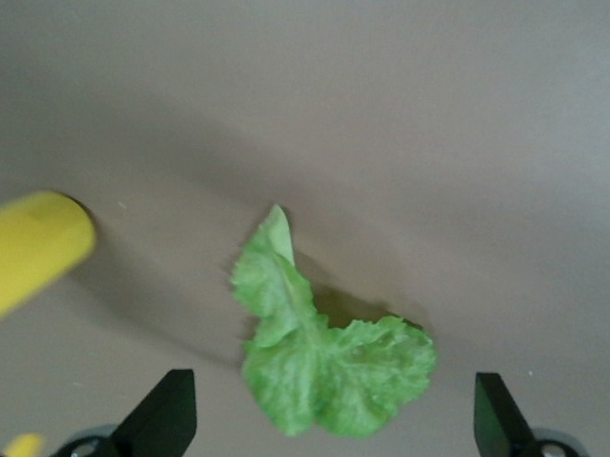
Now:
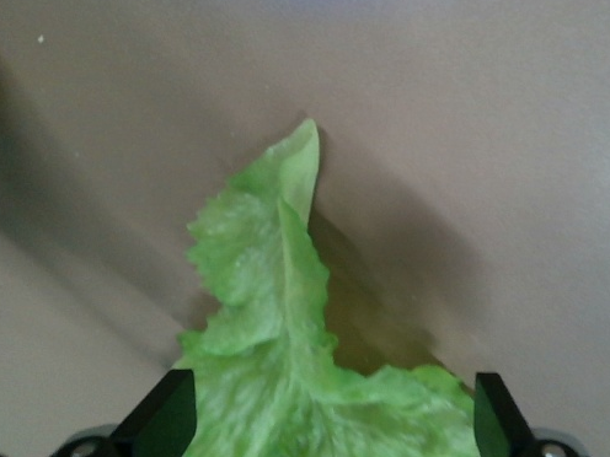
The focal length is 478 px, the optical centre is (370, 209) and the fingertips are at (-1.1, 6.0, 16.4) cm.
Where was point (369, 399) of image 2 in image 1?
[354, 343]
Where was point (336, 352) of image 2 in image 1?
[329, 323]
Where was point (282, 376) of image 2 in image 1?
[306, 349]
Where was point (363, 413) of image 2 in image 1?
[360, 357]
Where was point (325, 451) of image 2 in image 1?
[345, 386]
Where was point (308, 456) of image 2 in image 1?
[337, 392]
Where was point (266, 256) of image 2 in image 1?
[276, 284]
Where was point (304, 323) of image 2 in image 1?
[306, 312]
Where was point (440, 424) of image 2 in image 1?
[404, 349]
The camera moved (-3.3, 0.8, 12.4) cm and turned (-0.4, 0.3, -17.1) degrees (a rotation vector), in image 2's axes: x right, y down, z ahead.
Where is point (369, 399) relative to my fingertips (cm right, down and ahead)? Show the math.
In image 1: (354, 343)
Lens distortion: small
With the camera's turn undone = (354, 343) rotated by (0.4, -0.3, 17.1) degrees = (313, 329)
Disparity in y = 329 − 399 = -70 px
Pixels from centre = 329 − 209 = 120 px
Depth = (focal length × move down − pixels from centre × move ahead) / disparity = (478 × 0.8 − 120 × 12.4) / (-70) = (382.4 − 1488) / (-70) = -1105.6 / (-70) = 15.8 cm
Right of the camera = (x − centre x) × depth / focal length = (369 − 370) × 15.8 / 478 = 0.0 cm
Down from the camera = (y − centre y) × depth / focal length = (399 − 209) × 15.8 / 478 = 6.3 cm
Offset = (right, down, depth) − fingertips = (0.0, 6.3, 15.8) − (-1.1, 6.0, 16.4) = (1.1, 0.3, -0.6) cm
Between the fingers? yes
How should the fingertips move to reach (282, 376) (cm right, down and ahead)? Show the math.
In image 1: (306, 349)
Lens distortion: small
With the camera's turn undone = (306, 349) rotated by (0.4, -0.3, 17.1) degrees = (266, 320)
Disparity in y = 320 − 376 = -56 px
Pixels from centre = 320 − 209 = 111 px
Depth = (focal length × move down − pixels from centre × move ahead) / disparity = (478 × 0.8 − 111 × 12.4) / (-56) = (382.4 − 1376.4) / (-56) = -994 / (-56) = 17.8 cm
Right of the camera = (x − centre x) × depth / focal length = (282 − 370) × 17.8 / 478 = -3.3 cm
Down from the camera = (y − centre y) × depth / focal length = (376 − 209) × 17.8 / 478 = 6.2 cm
Offset = (right, down, depth) − fingertips = (-3.3, 6.2, 17.8) − (-1.1, 6.0, 16.4) = (-2.2, 0.2, 1.4) cm
Between the fingers? maybe
